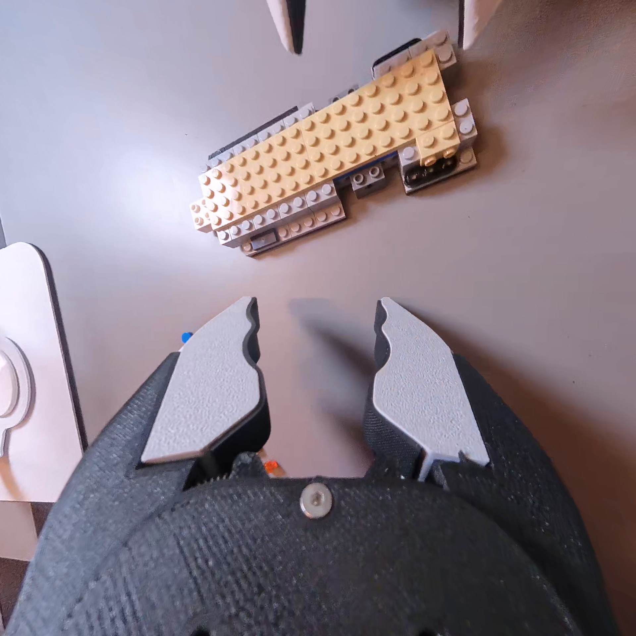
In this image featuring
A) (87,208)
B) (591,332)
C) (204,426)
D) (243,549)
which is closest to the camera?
(243,549)

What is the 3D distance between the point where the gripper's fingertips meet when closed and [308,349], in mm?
34

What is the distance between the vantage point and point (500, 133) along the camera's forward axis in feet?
0.41

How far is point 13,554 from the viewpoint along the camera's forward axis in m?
0.27

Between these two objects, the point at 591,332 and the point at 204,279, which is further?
the point at 204,279

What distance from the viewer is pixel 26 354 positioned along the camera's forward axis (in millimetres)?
233

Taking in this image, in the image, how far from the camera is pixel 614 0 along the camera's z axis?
11.1 centimetres

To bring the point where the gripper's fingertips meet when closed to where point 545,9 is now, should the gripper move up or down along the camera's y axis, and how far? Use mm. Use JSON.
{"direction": "up", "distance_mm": 127}

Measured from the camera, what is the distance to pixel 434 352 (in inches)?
3.61

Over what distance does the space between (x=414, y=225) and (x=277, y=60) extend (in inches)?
4.97

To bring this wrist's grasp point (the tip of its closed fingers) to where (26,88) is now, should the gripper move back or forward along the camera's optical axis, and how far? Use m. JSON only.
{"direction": "forward", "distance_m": 0.073}

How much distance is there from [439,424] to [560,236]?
11.5 centimetres

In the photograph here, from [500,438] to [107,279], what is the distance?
10.10 inches

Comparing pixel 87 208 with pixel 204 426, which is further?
pixel 87 208

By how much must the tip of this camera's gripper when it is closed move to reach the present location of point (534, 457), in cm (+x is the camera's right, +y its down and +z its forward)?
(5.0, 4.1, -8.3)

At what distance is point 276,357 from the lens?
0.17 m

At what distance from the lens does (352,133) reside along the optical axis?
127 millimetres

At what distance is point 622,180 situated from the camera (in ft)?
0.37

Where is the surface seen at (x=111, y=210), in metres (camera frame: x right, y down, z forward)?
(-0.155, -0.081, 0.200)

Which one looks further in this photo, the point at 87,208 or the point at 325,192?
the point at 87,208

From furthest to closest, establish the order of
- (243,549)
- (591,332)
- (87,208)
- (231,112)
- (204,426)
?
(87,208) → (231,112) → (591,332) → (204,426) → (243,549)

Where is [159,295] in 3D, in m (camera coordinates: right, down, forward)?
(-0.114, -0.016, 0.192)

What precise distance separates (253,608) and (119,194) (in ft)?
0.81

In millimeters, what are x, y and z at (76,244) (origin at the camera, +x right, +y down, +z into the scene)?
(-192, -58, 213)

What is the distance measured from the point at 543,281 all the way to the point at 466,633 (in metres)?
0.14

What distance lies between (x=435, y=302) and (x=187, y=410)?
122 millimetres

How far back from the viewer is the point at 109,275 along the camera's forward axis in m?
0.20
